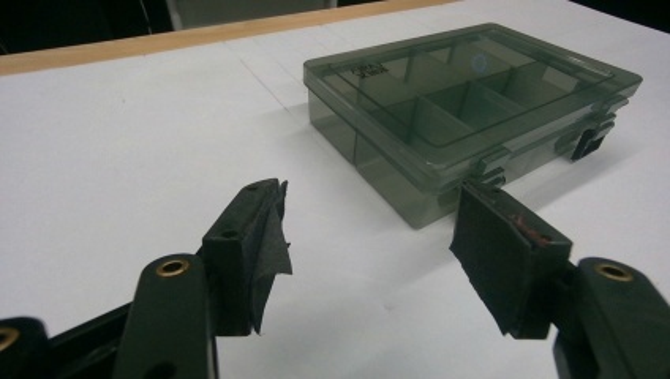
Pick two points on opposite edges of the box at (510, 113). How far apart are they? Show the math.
True size ≈ 20.7 cm
Edge pixels: (337, 149), (636, 87)
Size in pixels = √((636 - 337)² + (149 - 87)²) = 305 px
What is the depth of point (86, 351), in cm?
6.0
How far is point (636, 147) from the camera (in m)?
0.27
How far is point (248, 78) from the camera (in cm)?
31.4
